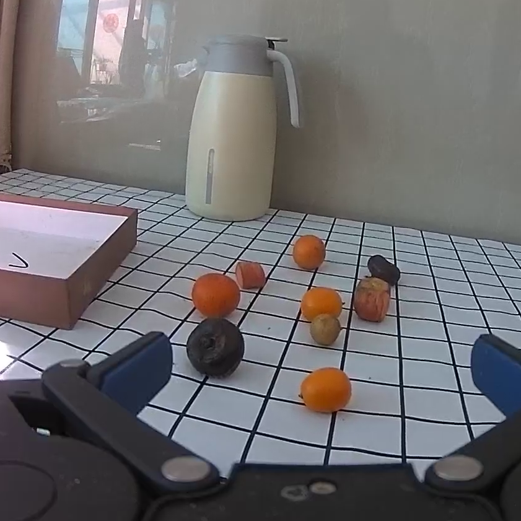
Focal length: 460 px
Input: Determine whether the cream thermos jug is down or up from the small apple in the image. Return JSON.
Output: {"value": "up"}
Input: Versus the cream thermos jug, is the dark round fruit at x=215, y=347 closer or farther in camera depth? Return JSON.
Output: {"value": "closer"}
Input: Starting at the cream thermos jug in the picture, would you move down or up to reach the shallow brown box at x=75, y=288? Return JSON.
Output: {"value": "down"}
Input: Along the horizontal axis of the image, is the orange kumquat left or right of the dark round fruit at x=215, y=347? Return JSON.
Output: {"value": "right"}
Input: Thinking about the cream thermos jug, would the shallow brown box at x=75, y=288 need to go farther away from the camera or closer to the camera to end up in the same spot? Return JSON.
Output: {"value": "farther"}
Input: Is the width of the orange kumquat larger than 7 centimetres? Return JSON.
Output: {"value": false}
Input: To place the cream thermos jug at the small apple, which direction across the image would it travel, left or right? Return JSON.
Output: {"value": "right"}
